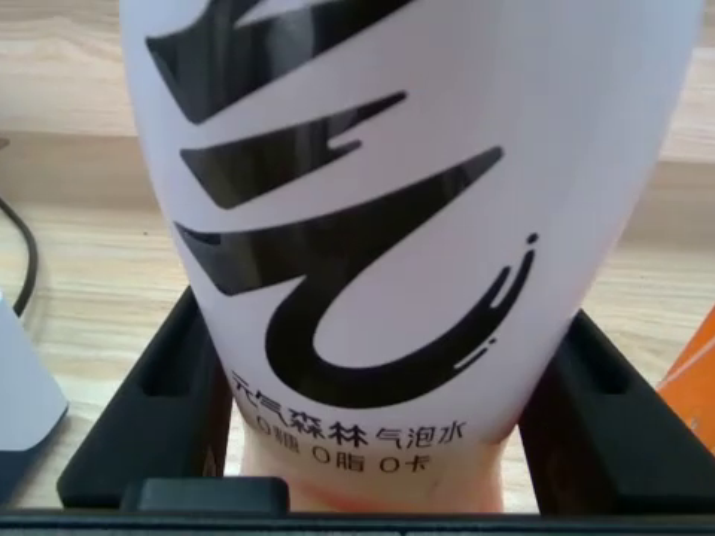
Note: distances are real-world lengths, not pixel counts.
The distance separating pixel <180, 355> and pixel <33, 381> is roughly 4.9 inches.
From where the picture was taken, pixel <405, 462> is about 3.2 inches away.
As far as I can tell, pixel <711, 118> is 14.7 inches from the camera.
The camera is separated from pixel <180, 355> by 3.5 inches.
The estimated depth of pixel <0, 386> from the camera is 6.2 inches.
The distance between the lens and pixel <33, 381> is 6.9 inches.
